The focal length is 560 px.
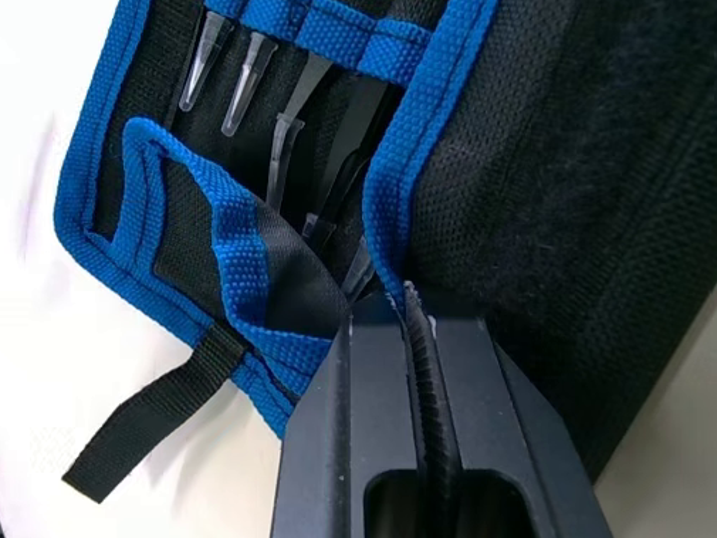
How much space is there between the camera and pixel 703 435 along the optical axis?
7.8 cm

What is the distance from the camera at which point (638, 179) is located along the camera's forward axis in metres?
0.080

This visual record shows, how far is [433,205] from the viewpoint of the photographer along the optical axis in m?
0.097

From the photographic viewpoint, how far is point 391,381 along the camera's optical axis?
6.7 cm

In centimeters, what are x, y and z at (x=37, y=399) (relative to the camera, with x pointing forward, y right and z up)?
(22.6, -13.3, -5.4)

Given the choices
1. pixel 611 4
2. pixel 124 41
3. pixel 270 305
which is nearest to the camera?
pixel 611 4

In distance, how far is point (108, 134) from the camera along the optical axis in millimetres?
151

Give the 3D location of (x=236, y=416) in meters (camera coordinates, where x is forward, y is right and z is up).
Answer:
(0.141, -0.031, -0.038)

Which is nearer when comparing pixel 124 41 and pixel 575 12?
pixel 575 12

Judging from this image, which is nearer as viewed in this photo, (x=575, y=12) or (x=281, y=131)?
(x=575, y=12)

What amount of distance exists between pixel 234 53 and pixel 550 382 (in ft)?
0.340

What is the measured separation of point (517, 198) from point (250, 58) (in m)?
0.076

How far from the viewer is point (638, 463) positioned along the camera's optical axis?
0.271ft

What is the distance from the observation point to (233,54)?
0.135 meters

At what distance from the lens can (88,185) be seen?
15.4cm

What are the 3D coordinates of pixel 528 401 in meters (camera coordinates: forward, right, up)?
(0.069, 0.021, -0.016)

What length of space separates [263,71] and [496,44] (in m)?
0.061

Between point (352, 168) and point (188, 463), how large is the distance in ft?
0.314

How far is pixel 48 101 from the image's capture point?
9.30 inches

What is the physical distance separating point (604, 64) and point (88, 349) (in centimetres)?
18.7

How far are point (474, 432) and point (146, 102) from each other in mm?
127

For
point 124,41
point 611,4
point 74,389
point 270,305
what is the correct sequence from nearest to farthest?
point 611,4, point 270,305, point 124,41, point 74,389
